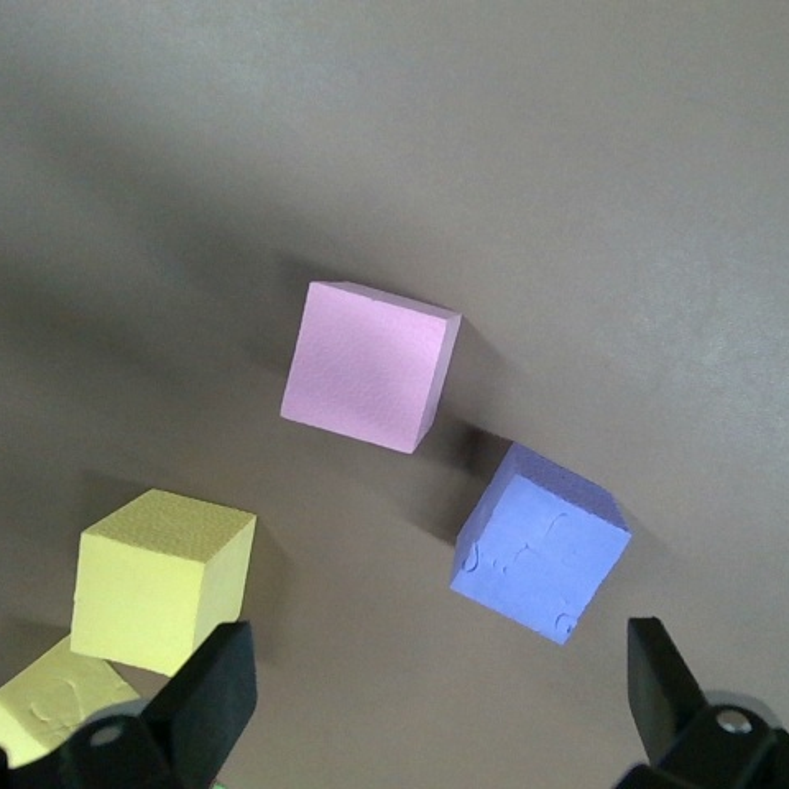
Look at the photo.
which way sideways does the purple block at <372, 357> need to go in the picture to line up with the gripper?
right
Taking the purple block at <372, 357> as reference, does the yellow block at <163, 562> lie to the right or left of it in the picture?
left
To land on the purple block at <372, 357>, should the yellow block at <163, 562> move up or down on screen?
up
